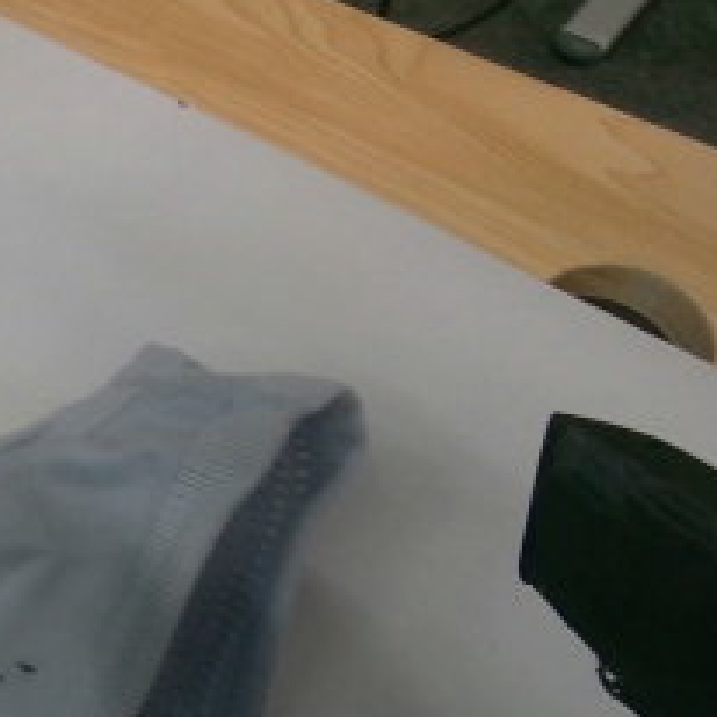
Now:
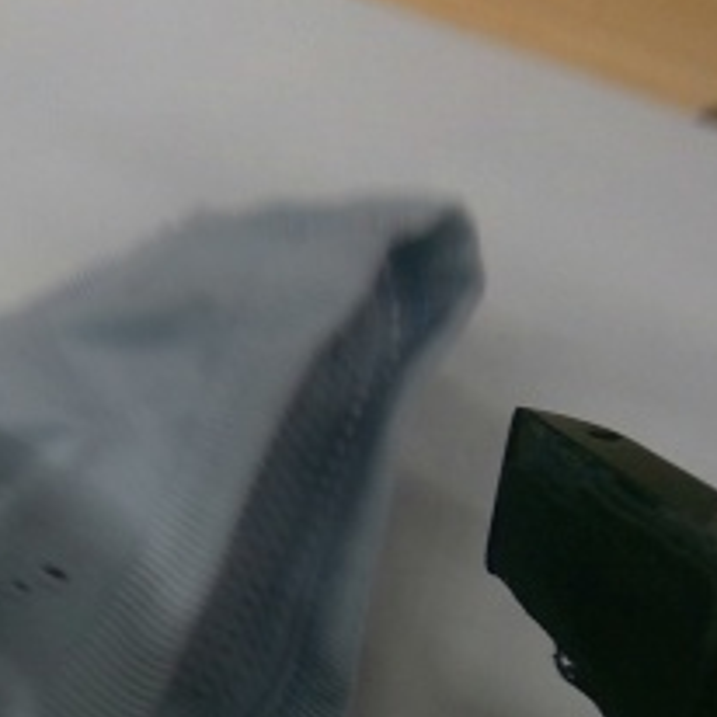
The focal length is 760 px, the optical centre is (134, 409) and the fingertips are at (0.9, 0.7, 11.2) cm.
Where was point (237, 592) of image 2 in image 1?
[174, 679]
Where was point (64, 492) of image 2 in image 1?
[34, 601]
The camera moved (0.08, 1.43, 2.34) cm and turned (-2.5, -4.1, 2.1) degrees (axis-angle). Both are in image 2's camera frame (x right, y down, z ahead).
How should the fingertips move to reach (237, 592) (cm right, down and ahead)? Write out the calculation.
Match in image 1: (174, 679)
Lens distortion: small
With the camera's turn undone = (174, 679) rotated by (2.5, 4.1, -2.1) degrees = (237, 641)
Parallax in y = 641 − 592 = 49 px
Pixels from centre = 641 − 409 = 232 px
Depth = (focal length × move down − pixels from centre × move ahead) / parallax = (760 × 1.43 − 232 × 2.34) / 49 = (1086.8 − 542.88) / 49 = 543.92 / 49 = 11.1 cm
Right of the camera = (x − centre x) × depth / focal length = (237 − 134) × 11.1 / 760 = 1.5 cm
Down from the camera = (y − centre y) × depth / focal length = (592 − 409) × 11.1 / 760 = 2.7 cm
Offset = (right, down, depth) − fingertips = (1.5, 2.7, 11.1) − (0.9, 0.7, 11.2) = (0.6, 2.0, -0.1) cm
Would closing now pinch that exact spot? no
